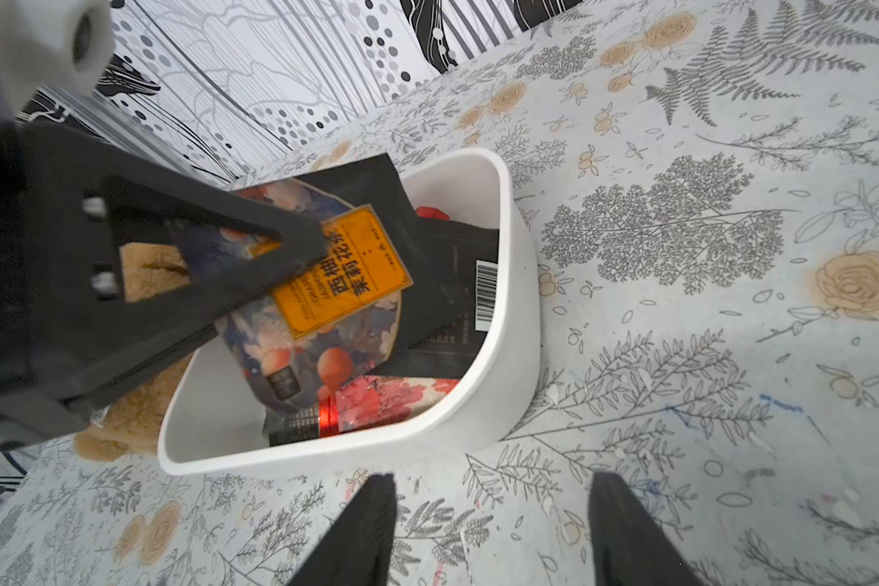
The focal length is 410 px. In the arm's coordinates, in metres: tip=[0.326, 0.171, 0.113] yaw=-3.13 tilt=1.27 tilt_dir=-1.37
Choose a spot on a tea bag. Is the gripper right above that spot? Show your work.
Tea bag: pixel (355, 274)
Going straight down, the gripper lands at: (622, 568)
Gap right in the image ≈ -0.062 m
Gap up in the image ≈ 0.084 m
Image right, in the arm's axes = (cos(yaw), sin(yaw)) = (cos(-3.13), sin(-3.13)) = (-1.000, -0.012)
Image up, in the arm's axes = (-sin(yaw), cos(yaw)) = (0.012, -1.000)
Move = gap right × image right + gap up × image up = -0.062 × (-1.000, -0.012) + 0.084 × (0.012, -1.000) = (0.063, -0.083) m
New position = tip + move = (0.326, 0.171) + (0.063, -0.083) = (0.389, 0.088) m
Distance to move = √(0.063² + (-0.083)²) = 0.104 m
Lined up (within 0.02 m)? 0.104 ≥ 0.02, so no
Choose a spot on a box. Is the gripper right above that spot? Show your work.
Box: pixel (522, 299)
Going straight down, the gripper lands at: (622, 568)
Gap right in the image ≈ -0.013 m
Gap up in the image ≈ 0.091 m
Image right, in the arm's axes = (cos(yaw), sin(yaw)) = (cos(-3.13), sin(-3.13)) = (-1.000, -0.012)
Image up, in the arm's axes = (-sin(yaw), cos(yaw)) = (0.012, -1.000)
Move = gap right × image right + gap up × image up = -0.013 × (-1.000, -0.012) + 0.091 × (0.012, -1.000) = (0.014, -0.091) m
New position = tip + move = (0.326, 0.171) + (0.014, -0.091) = (0.340, 0.080) m
Distance to move = √(0.014² + (-0.091)²) = 0.092 m
Lined up (within 0.02 m)? 0.092 ≥ 0.02, so no
